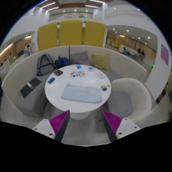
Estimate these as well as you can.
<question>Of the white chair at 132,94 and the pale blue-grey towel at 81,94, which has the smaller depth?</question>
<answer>pale blue-grey towel</answer>
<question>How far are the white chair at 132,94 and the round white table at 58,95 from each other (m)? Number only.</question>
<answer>1.048</answer>
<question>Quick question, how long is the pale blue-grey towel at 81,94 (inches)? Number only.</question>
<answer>15.4</answer>
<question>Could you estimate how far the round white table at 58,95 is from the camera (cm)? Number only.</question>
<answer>63.1</answer>
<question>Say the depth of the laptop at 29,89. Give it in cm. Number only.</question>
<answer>87.9</answer>
